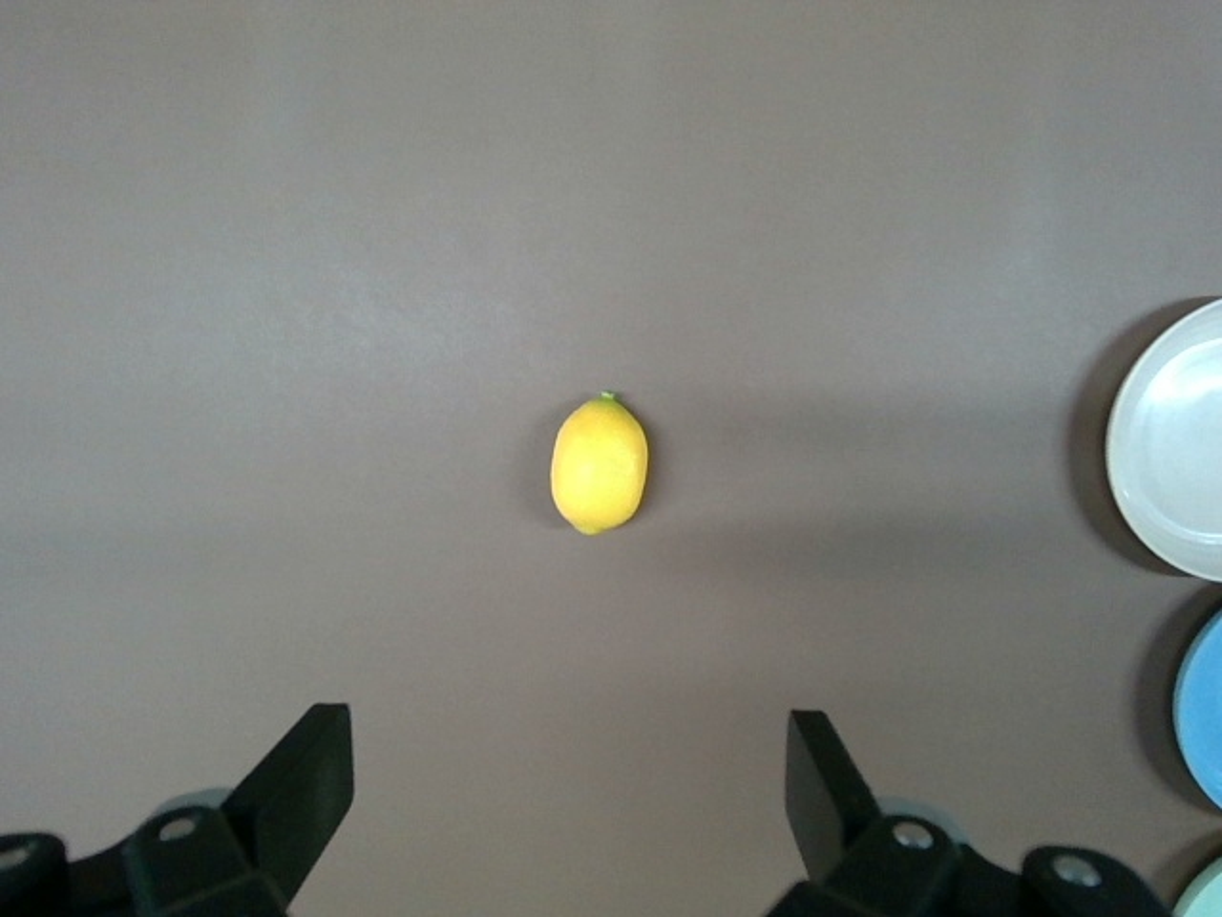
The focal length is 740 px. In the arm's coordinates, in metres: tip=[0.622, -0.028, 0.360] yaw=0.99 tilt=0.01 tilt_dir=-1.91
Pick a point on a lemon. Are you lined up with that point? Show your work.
Lemon: pixel (600, 459)
Going straight down, the gripper lands at: (605, 520)
Offset right in the picture ≈ -0.002 m
Offset up in the picture ≈ 0.040 m
Picture right, in the arm's axes = (cos(yaw), sin(yaw)) = (cos(0.99), sin(0.99)) = (0.549, 0.836)
Picture up, in the arm's axes = (-sin(yaw), cos(yaw)) = (-0.836, 0.549)
Move = offset right × picture right + offset up × picture up = -0.002 × (0.549, 0.836) + 0.040 × (-0.836, 0.549) = (-0.035, 0.020) m
Target = tip + move = (0.622, -0.028) + (-0.035, 0.020) = (0.587, -0.008) m
Length of the move = √((-0.035)² + 0.020²) = 0.040 m
Lined up (within 0.02 m)? 0.040 ≥ 0.02, so no
